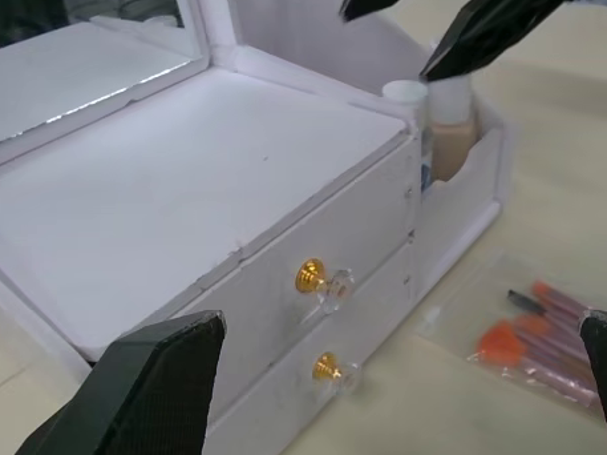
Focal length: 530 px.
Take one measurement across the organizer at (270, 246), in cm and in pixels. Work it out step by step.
Real size ≈ 17.0 cm
Endpoints: (128, 106), (375, 349)
Size in pixels = √((375 − 128)² + (349 − 106)²) = 346 px
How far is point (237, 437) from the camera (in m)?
0.20
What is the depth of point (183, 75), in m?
0.27
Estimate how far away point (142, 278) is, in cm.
16.1
